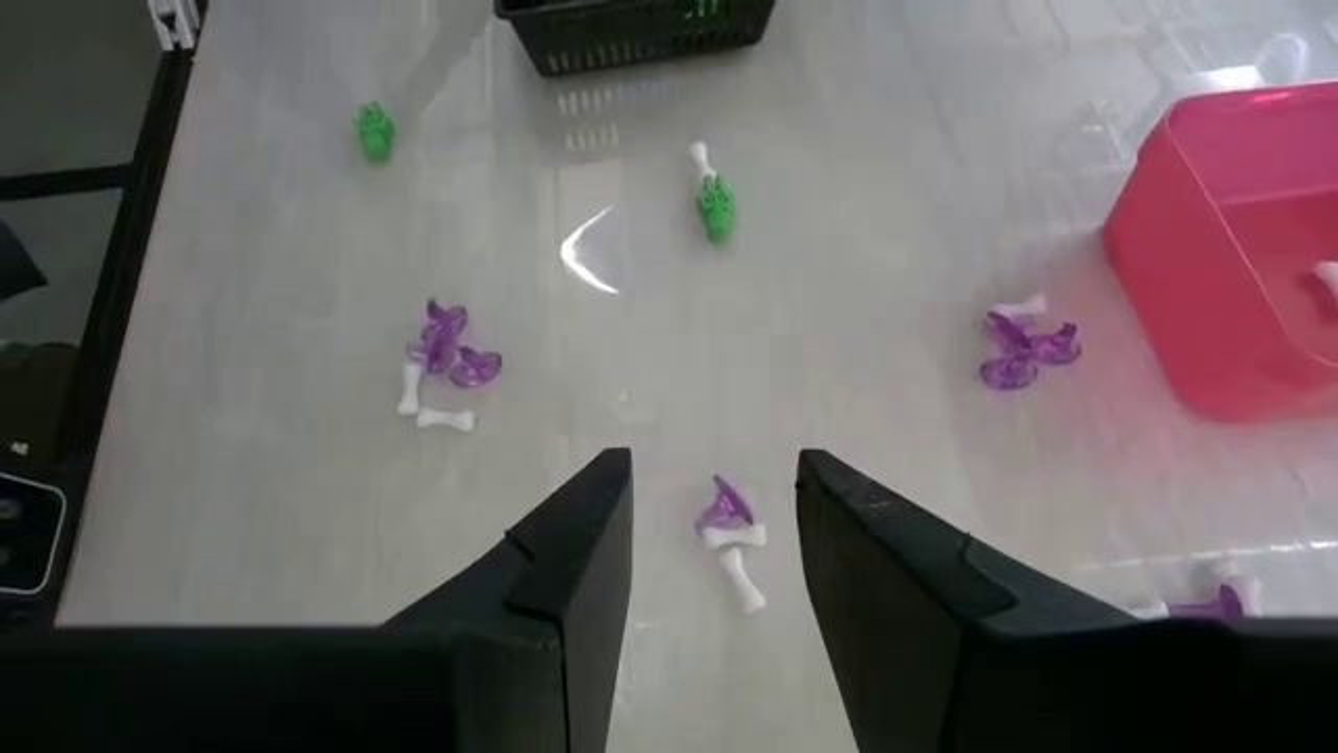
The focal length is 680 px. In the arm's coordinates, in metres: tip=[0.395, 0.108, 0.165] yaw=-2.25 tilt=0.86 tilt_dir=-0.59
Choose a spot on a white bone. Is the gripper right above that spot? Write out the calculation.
White bone: at (732, 557)
Going straight down, the gripper lands at: (738, 631)
Error right in the image ≈ -0.001 m
Error up in the image ≈ 0.026 m
Image right, in the arm's axes = (cos(yaw), sin(yaw)) = (cos(-2.25), sin(-2.25)) = (-0.628, -0.778)
Image up, in the arm's axes = (-sin(yaw), cos(yaw)) = (0.778, -0.628)
Move = error right * image right + error up * image up = -0.001 * (-0.628, -0.778) + 0.026 * (0.778, -0.628) = (0.021, -0.016) m
New position = tip + move = (0.395, 0.108) + (0.021, -0.016) = (0.416, 0.092) m
Distance to move = sqrt(0.021^2 + (-0.016)^2) = 0.026 m
Lined up (within 0.02 m)? 0.026 >= 0.02, so no
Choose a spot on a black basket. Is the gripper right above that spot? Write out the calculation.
Black basket: at (582, 34)
Going straight down, the gripper lands at: (738, 631)
Error right in the image ≈ -0.069 m
Error up in the image ≈ 0.293 m
Image right, in the arm's axes = (cos(yaw), sin(yaw)) = (cos(-2.25), sin(-2.25)) = (-0.628, -0.778)
Image up, in the arm's axes = (-sin(yaw), cos(yaw)) = (0.778, -0.628)
Move = error right * image right + error up * image up = -0.069 * (-0.628, -0.778) + 0.293 * (0.778, -0.628) = (0.271, -0.130) m
New position = tip + move = (0.395, 0.108) + (0.271, -0.130) = (0.666, -0.022) m
Distance to move = sqrt(0.271^2 + (-0.130)^2) = 0.301 m
Lined up (within 0.02 m)? 0.301 >= 0.02, so no
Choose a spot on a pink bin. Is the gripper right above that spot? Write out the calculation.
Pink bin: at (1219, 233)
Going straight down, the gripper lands at: (738, 631)
Error right in the image ≈ 0.184 m
Error up in the image ≈ 0.128 m
Image right, in the arm's axes = (cos(yaw), sin(yaw)) = (cos(-2.25), sin(-2.25)) = (-0.628, -0.778)
Image up, in the arm's axes = (-sin(yaw), cos(yaw)) = (0.778, -0.628)
Move = error right * image right + error up * image up = 0.184 * (-0.628, -0.778) + 0.128 * (0.778, -0.628) = (-0.016, -0.224) m
New position = tip + move = (0.395, 0.108) + (-0.016, -0.224) = (0.379, -0.116) m
Distance to move = sqrt((-0.016)^2 + (-0.224)^2) = 0.225 m
Lined up (within 0.02 m)? 0.225 >= 0.02, so no
